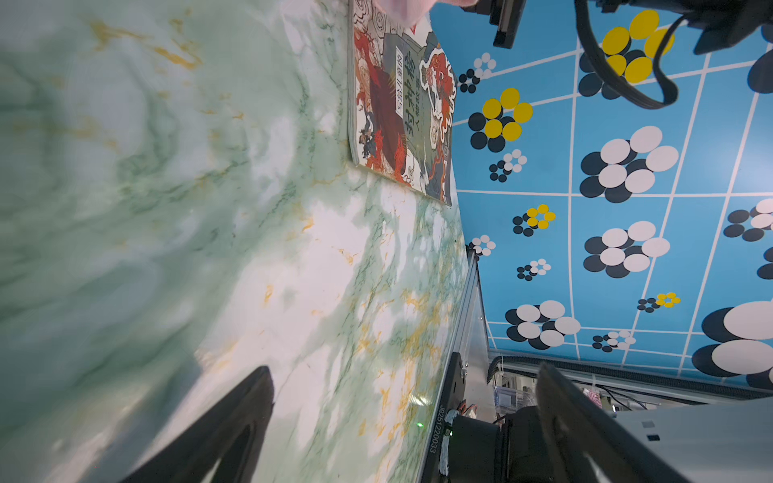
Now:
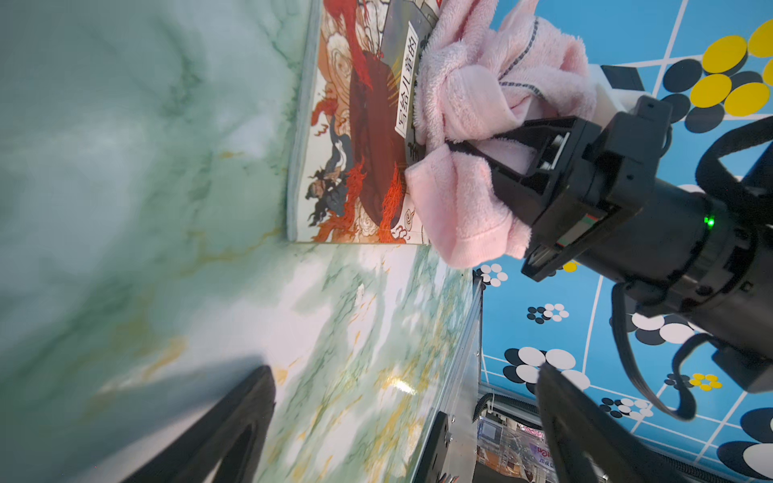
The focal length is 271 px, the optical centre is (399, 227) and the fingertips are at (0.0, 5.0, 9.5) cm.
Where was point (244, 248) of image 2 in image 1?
[330, 179]
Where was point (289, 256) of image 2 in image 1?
[347, 190]
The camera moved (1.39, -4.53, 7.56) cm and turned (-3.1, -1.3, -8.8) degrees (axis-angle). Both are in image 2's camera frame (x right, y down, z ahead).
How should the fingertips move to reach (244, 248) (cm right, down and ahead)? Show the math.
Match in image 1: (330, 179)
Lens distortion: small
Without the rotation = (330, 179) rotated by (3.1, 1.3, 8.8) degrees = (345, 154)
Parallax in x = 345 − 244 = 101 px
Pixels from centre = 345 − 399 = -54 px
Depth = (focal length × move right − pixels from centre × move ahead) / parallax = (271 × 1.39 − (-54) × 7.56) / 101 = (376.69 − (-408.24)) / 101 = 784.93 / 101 = 7.8 cm
Right of the camera = (x − centre x) × depth / focal length = (244 − 399) × 7.8 / 271 = -4.5 cm
Down from the camera = (y − centre y) × depth / focal length = (248 − 227) × 7.8 / 271 = 0.6 cm
From the fingertips = (right, down, depth) − fingertips = (-4.5, 0.6, 7.8) − (0.0, 5.0, 9.5) = (-4.5, -4.4, -1.7) cm
Between the fingers? no
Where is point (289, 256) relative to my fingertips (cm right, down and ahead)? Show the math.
Match in image 1: (347, 190)
Lens distortion: small
Without the rotation = (347, 190) rotated by (3.1, 1.3, 8.8) degrees = (360, 168)
Parallax in y = 168 − 256 = -88 px
Pixels from centre = 168 − 227 = -59 px
Depth = (focal length × move down − pixels from centre × move ahead) / parallax = (271 × (-4.53) − (-59) × 7.56) / (-88) = (-1227.63 − (-446.04)) / (-88) = -781.59 / (-88) = 8.9 cm
Right of the camera = (x − centre x) × depth / focal length = (289 − 399) × 8.9 / 271 = -3.6 cm
Down from the camera = (y − centre y) × depth / focal length = (256 − 227) × 8.9 / 271 = 1.0 cm
From the fingertips = (right, down, depth) − fingertips = (-3.6, 1.0, 8.9) − (0.0, 5.0, 9.5) = (-3.6, -4.0, -0.6) cm
Between the fingers? no
